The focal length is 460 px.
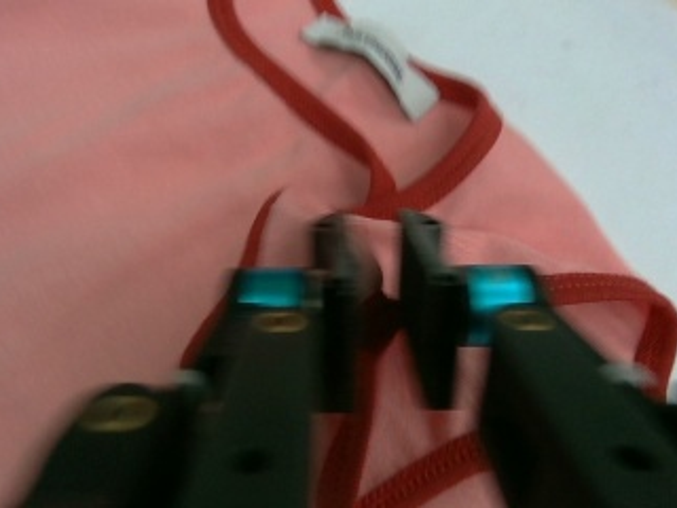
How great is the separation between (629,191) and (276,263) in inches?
4.96

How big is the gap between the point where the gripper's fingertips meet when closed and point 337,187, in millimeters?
49

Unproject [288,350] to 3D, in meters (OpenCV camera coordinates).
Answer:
(-0.007, 0.014, 0.066)

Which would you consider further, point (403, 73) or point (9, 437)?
point (403, 73)

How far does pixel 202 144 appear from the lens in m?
0.153

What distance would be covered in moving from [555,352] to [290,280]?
0.153 ft

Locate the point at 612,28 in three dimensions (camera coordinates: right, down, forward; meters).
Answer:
(0.112, -0.092, 0.189)

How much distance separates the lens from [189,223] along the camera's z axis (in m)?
0.143

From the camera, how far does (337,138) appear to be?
0.157 meters

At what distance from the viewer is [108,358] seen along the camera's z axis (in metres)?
0.127

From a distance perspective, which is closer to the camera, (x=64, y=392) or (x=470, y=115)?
(x=64, y=392)

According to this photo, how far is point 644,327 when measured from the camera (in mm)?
136

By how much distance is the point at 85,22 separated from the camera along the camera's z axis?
16.9 cm

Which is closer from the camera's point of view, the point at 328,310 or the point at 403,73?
the point at 328,310

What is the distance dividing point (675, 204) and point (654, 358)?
0.205 ft

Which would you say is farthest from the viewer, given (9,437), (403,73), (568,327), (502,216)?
(403,73)

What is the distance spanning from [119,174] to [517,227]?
5.03 inches

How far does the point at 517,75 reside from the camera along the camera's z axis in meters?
0.176

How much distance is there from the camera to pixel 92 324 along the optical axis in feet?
0.426

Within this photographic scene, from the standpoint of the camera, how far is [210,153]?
0.153 metres

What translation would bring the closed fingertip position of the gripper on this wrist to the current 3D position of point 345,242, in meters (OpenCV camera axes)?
(-0.005, -0.009, -0.015)

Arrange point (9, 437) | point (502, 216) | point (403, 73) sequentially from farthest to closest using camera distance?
point (403, 73), point (502, 216), point (9, 437)

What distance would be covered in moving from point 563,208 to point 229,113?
0.382ft

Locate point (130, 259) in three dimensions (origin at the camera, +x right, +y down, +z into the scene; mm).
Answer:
(-63, 2, 137)

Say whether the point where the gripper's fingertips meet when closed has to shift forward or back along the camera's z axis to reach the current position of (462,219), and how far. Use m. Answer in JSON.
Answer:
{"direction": "forward", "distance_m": 0.031}

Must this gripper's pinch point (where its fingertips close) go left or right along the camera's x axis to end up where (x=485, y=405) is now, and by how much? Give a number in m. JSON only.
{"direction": "right", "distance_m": 0.017}
